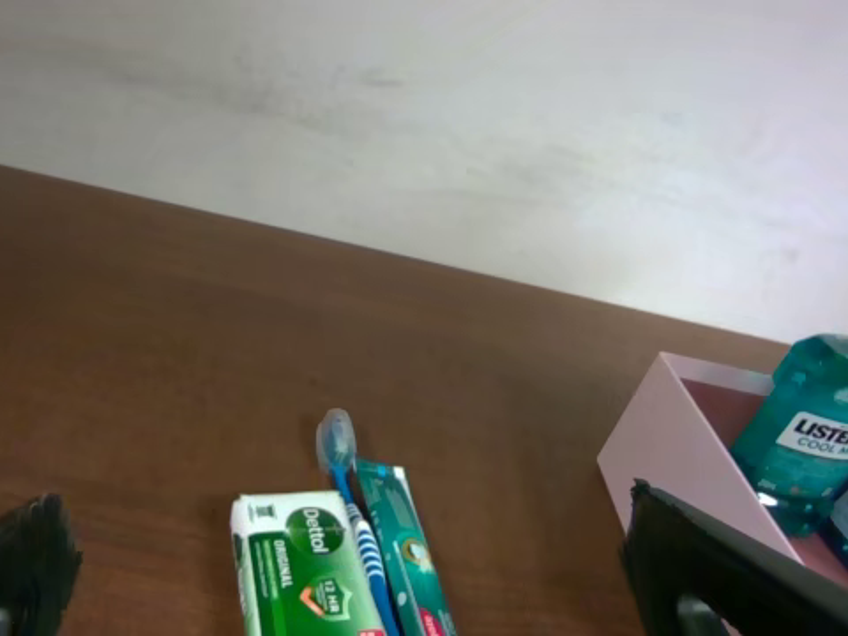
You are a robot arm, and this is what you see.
Operator: which direction should the robot hand go, and how much, to face the teal toothpaste tube @ (414, 582) straight on
A rough figure will do.
Robot: 3 centimetres to the right / 15 centimetres down
Operator: sideways move needed to align with the blue toothbrush? A rough figure will do.
Robot: 1 centimetre to the left
Operator: What is the depth gap between the gripper fingertips and the teal toothpaste tube @ (414, 582), along the approach direction only? A rough figure will do.
Robot: Approx. 11 centimetres
Operator: How far are the tips of the gripper jaws from the teal mouthwash bottle @ (841, 400)? A rough figure will do.
Robot: Approx. 33 centimetres
